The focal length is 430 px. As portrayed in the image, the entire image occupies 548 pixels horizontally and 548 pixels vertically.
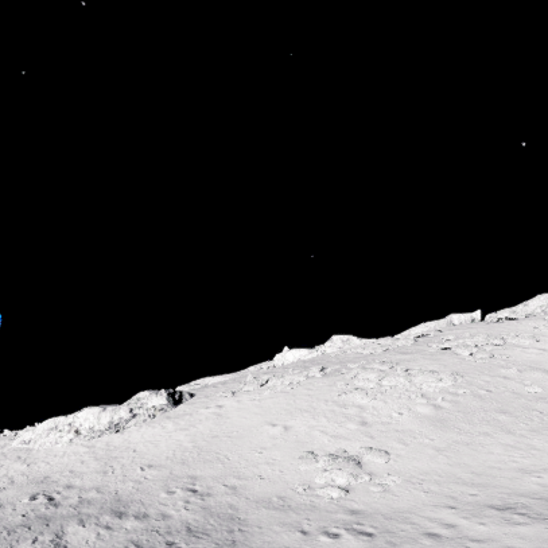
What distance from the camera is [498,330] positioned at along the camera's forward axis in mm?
43471

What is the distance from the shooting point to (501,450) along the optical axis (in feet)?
68.5

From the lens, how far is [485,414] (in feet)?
81.8

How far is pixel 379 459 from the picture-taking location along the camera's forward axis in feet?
68.7

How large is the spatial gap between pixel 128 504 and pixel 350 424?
1352cm

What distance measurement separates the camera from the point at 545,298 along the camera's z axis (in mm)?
57021

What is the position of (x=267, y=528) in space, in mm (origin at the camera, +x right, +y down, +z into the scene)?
(-297, 9788, 15713)

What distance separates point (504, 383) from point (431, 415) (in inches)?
266

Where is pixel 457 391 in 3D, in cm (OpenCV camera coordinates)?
(1145, 771, 2830)

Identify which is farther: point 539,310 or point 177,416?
point 539,310

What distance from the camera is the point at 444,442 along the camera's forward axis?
22.3 m

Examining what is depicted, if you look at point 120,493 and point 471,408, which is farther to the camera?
point 471,408

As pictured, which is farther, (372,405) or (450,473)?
(372,405)

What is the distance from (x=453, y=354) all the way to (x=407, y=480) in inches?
802

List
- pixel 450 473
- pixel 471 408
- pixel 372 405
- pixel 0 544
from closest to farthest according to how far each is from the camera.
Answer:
pixel 0 544
pixel 450 473
pixel 471 408
pixel 372 405

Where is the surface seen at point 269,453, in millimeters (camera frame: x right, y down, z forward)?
(-308, 10252, 23610)

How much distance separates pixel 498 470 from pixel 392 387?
11890 mm

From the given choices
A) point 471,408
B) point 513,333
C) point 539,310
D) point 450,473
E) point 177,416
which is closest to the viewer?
point 450,473

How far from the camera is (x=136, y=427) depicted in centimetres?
3330

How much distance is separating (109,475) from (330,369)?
21.1 m

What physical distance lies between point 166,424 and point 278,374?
37.2 feet

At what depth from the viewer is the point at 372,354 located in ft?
135

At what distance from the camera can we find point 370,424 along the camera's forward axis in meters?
25.6
